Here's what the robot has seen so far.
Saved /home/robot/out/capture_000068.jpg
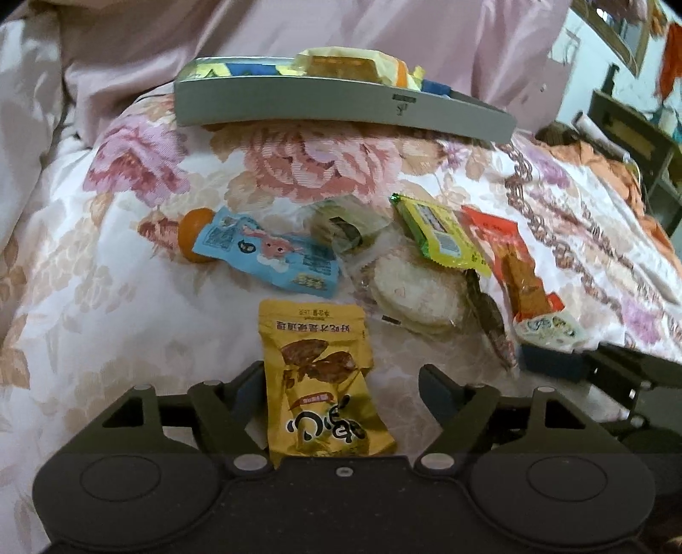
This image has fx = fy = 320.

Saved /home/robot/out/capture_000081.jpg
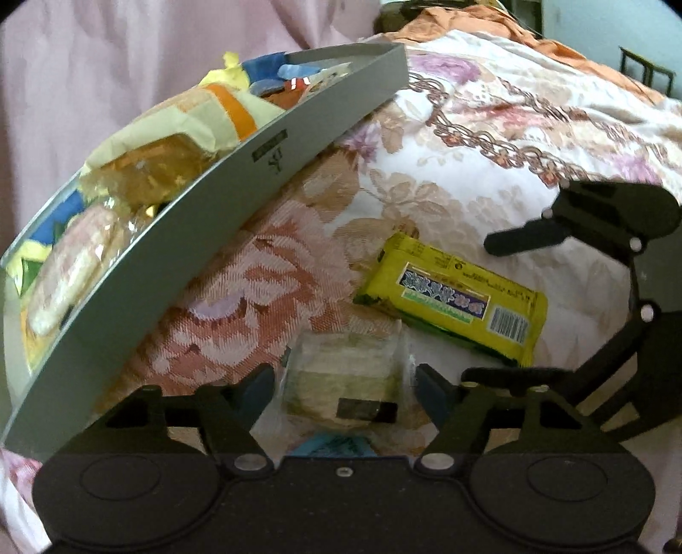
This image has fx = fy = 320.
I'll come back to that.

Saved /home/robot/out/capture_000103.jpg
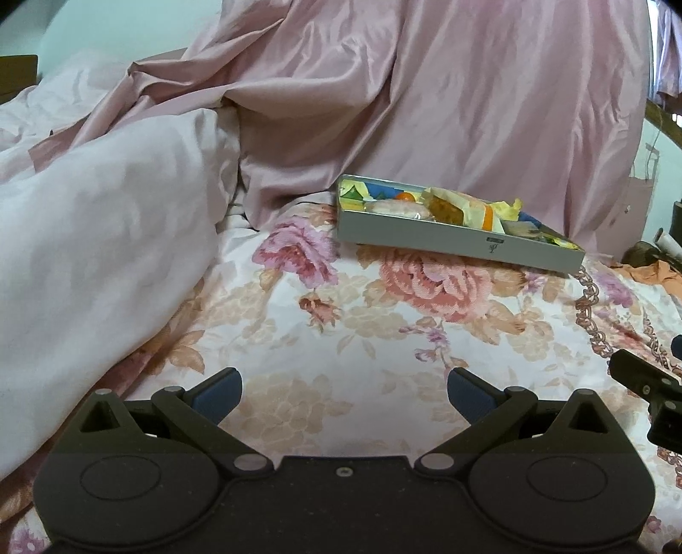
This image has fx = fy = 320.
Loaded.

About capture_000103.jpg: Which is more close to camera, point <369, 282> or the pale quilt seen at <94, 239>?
the pale quilt seen at <94, 239>
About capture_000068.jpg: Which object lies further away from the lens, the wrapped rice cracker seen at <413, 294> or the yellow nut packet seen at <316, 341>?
the wrapped rice cracker
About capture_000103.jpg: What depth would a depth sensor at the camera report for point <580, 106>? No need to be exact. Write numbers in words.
five hundred sixty-nine millimetres
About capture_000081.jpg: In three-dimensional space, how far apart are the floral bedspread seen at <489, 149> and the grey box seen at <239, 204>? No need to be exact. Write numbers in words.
two hundred fifty-one millimetres
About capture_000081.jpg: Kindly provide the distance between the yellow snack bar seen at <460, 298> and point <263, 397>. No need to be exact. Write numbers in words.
one hundred sixteen millimetres
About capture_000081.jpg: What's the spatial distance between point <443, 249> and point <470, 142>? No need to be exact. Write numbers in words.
one hundred forty-nine millimetres
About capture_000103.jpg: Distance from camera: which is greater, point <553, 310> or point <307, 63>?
point <307, 63>
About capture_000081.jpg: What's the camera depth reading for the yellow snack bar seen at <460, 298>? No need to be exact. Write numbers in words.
one hundred seventy millimetres
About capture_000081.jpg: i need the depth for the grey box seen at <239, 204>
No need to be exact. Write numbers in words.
one hundred thirty-five millimetres
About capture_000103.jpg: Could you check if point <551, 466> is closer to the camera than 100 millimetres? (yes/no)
yes
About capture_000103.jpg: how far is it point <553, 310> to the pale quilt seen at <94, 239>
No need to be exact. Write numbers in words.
five hundred twenty-five millimetres
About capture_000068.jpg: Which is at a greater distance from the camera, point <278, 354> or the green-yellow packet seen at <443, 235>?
the green-yellow packet seen at <443, 235>
